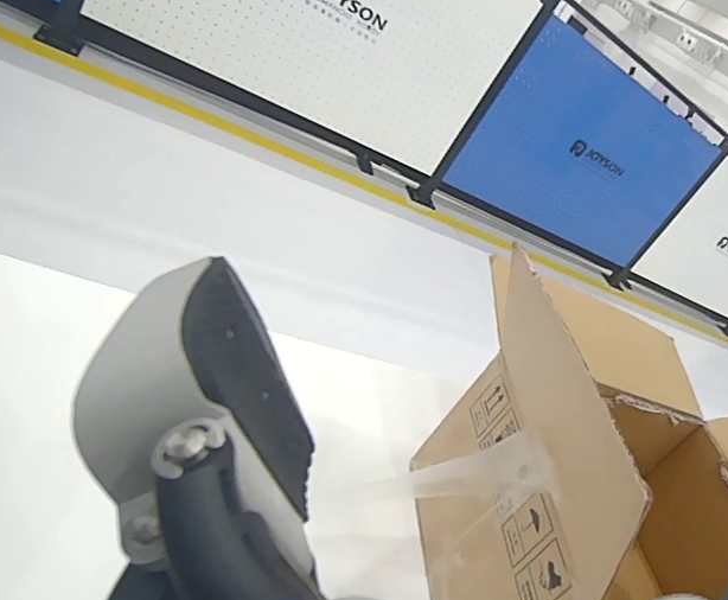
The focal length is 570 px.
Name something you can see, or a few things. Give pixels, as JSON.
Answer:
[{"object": "box", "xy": [518, 482]}]

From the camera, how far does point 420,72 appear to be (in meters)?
2.402

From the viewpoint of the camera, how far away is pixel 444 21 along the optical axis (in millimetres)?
2267

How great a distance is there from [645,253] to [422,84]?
1802 millimetres

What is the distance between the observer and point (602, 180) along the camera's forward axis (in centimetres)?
286.8

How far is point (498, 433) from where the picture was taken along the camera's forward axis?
44.7 cm

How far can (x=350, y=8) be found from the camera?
2210 millimetres

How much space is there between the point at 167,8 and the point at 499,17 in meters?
1.251

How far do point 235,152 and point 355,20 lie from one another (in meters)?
0.692

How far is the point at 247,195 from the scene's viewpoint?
6.750 ft

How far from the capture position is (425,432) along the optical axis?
62.0cm

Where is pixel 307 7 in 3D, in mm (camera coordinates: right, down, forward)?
(-219, -1104, 2197)

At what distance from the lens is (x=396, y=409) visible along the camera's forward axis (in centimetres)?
62.9

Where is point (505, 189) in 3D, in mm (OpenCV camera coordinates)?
(715, -574, 2842)

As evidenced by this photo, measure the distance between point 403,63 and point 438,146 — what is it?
425 millimetres

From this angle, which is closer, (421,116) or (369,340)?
(369,340)

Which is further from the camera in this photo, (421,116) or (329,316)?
(421,116)

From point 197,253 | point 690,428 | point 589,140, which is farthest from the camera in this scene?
point 589,140
